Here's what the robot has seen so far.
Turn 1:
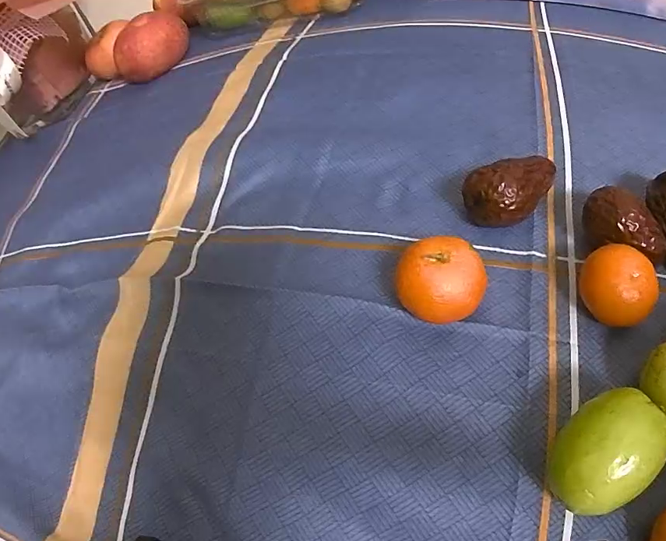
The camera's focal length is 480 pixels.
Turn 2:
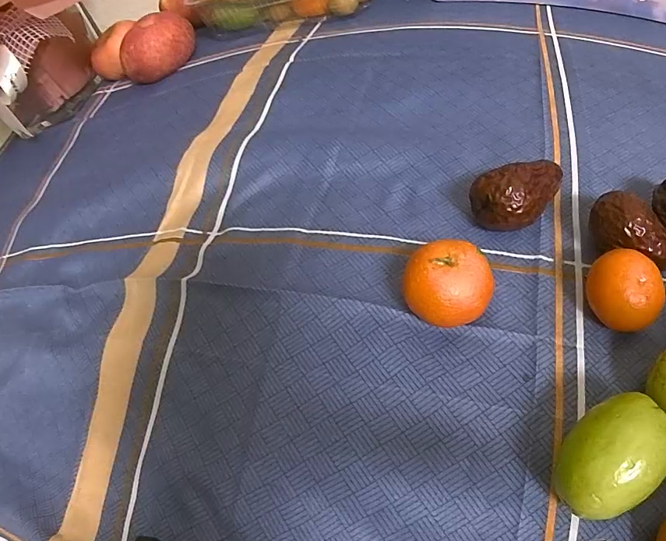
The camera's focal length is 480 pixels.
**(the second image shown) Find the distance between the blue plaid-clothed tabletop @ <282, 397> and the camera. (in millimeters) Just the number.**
207

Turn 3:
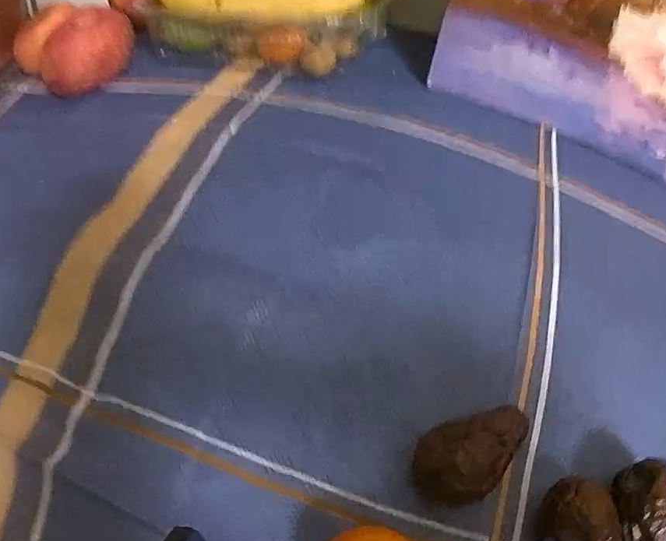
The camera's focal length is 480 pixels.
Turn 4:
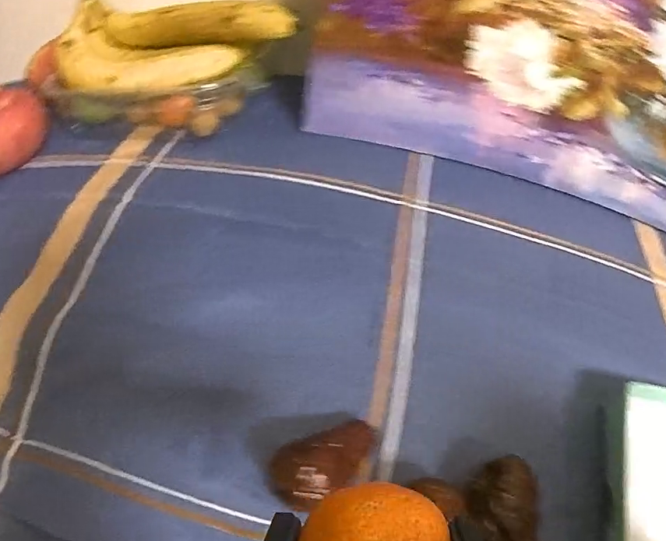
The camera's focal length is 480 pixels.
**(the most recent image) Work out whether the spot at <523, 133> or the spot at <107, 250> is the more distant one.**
spot at <523, 133>

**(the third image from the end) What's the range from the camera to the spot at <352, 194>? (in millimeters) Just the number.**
264

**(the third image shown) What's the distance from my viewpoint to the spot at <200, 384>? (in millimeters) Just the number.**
196

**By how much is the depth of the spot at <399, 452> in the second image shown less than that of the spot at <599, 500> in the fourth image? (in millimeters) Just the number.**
29

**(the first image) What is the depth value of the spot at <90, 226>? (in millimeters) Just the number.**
323

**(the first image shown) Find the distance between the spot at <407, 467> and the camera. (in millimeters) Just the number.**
174

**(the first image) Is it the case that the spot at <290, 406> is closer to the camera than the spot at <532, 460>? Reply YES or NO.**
NO

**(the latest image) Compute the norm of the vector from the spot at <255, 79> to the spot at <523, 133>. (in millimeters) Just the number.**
219

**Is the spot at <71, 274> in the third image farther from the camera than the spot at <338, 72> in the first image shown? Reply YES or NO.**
NO

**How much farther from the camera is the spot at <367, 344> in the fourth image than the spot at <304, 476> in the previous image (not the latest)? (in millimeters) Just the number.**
82

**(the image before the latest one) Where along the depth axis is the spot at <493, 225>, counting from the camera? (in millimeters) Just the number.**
258

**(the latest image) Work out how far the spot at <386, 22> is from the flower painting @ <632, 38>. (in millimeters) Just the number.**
180

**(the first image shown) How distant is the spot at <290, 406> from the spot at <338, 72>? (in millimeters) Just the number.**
249

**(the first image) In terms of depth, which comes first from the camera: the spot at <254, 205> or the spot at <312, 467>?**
spot at <312, 467>

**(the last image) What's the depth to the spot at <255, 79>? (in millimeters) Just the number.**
383

